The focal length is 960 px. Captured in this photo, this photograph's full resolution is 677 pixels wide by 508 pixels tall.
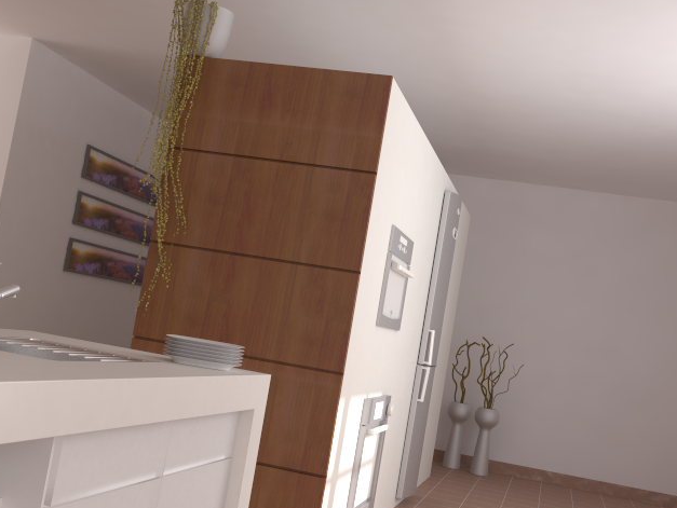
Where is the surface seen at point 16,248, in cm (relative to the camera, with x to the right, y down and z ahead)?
(-214, -4, 634)

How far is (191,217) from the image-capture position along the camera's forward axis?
393 centimetres

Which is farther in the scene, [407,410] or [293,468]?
[407,410]

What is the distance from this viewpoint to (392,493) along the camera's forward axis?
547 centimetres

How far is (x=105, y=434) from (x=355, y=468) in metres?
2.39

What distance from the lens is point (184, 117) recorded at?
3.99 metres

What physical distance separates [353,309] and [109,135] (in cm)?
420

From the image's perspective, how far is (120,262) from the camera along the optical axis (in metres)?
7.83

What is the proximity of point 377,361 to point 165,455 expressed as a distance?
2.22m

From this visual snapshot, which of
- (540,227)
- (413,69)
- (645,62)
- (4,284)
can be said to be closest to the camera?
(645,62)

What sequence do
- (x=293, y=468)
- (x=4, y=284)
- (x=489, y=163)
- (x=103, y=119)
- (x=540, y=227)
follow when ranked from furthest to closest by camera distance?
(x=540, y=227), (x=489, y=163), (x=103, y=119), (x=4, y=284), (x=293, y=468)

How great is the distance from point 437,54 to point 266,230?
1.77 meters

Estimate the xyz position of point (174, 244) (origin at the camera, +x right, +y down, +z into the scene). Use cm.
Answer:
(-68, -4, 396)

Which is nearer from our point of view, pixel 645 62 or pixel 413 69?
pixel 645 62

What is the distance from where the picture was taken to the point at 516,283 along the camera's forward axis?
8277 mm

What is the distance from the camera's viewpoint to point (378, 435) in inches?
184

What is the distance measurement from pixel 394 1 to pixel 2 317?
3.50m

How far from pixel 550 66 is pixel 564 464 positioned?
416 centimetres

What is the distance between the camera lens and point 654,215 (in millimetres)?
8089

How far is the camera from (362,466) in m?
4.36

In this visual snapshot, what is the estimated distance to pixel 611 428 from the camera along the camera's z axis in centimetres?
796

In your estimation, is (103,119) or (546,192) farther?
(546,192)

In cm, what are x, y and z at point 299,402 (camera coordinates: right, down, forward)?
(-15, 58, 374)
